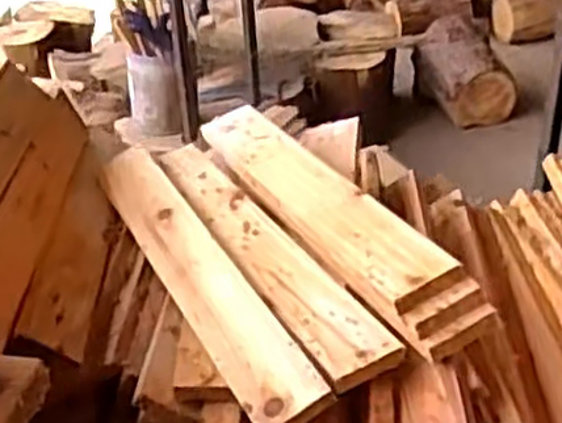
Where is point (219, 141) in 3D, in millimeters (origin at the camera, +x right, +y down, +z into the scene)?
(-78, -87, 1114)

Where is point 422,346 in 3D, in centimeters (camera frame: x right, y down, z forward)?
(12.4, 12.0, 77.5)

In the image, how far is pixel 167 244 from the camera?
0.948 m

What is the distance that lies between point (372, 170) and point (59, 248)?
0.384 meters

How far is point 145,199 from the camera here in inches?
39.68

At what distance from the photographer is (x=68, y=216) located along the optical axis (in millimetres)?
991

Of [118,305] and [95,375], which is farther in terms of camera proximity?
[118,305]

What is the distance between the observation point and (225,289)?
0.864m

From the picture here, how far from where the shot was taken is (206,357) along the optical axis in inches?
32.57

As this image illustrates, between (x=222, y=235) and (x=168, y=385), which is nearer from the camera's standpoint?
(x=168, y=385)

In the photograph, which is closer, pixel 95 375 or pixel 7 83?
pixel 95 375

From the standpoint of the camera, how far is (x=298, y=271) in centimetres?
89.9

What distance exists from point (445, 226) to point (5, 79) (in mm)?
568

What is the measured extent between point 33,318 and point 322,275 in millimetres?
292

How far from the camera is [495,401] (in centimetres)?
78.5

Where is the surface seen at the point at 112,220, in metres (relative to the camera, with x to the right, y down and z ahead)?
(-0.203, 0.011, 1.039)

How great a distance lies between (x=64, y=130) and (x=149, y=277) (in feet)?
0.850

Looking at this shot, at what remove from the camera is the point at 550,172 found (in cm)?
121.6

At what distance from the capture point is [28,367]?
0.410 metres

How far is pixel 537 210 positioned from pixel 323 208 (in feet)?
1.297

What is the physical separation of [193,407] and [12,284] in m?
0.216
